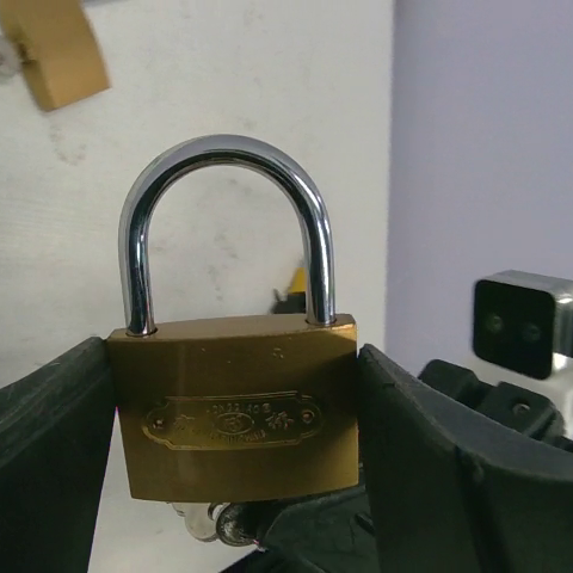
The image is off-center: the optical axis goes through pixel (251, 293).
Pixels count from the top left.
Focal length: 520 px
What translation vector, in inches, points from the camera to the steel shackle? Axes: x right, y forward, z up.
(-0.3, 4.9, 1.3)
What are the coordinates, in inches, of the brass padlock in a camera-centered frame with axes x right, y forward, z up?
(-0.2, 5.2, -0.9)
